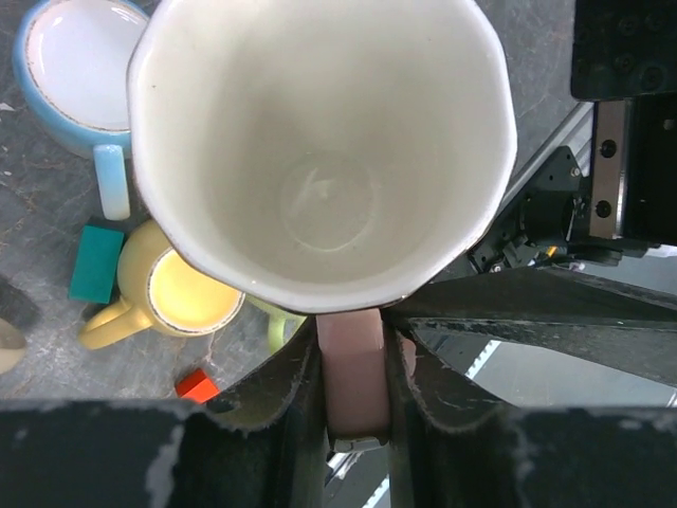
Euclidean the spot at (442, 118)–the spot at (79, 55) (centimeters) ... 21.4
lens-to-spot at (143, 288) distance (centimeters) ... 26.1
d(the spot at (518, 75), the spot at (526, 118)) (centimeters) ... 4.8
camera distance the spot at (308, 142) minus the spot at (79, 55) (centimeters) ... -9.4
